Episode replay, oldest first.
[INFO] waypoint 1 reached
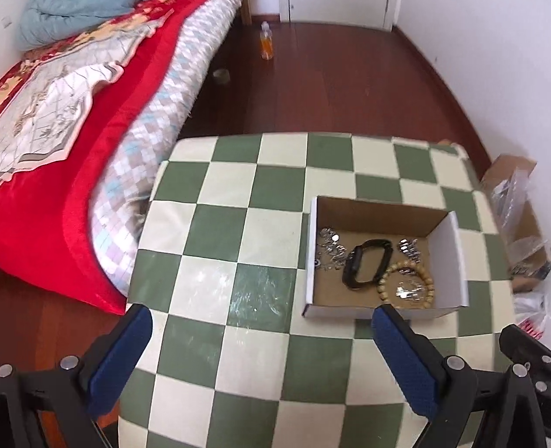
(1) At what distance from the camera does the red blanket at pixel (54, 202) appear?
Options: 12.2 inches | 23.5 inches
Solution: 12.2 inches
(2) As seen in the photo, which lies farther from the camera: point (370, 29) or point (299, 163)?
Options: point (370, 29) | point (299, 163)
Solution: point (370, 29)
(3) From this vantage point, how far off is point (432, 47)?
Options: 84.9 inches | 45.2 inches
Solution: 45.2 inches
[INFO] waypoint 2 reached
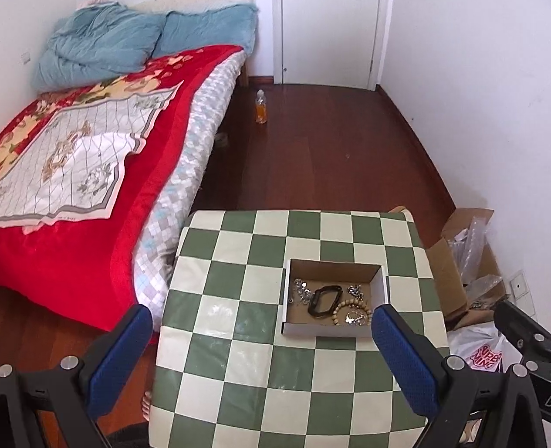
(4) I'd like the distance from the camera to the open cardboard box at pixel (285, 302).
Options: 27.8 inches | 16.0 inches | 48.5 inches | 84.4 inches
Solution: 16.0 inches
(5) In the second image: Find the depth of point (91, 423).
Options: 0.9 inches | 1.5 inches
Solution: 1.5 inches
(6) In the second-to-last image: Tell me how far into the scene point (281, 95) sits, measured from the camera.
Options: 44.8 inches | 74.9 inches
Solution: 44.8 inches
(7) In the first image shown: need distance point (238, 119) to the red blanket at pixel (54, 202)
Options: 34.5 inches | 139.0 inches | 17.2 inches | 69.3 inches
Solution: 34.5 inches
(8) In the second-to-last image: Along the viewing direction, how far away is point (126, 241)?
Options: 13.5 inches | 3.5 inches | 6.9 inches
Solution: 13.5 inches
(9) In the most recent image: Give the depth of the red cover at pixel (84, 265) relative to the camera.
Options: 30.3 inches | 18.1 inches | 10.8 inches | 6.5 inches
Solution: 18.1 inches
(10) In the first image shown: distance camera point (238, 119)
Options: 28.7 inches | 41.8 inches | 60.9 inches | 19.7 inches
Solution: 41.8 inches
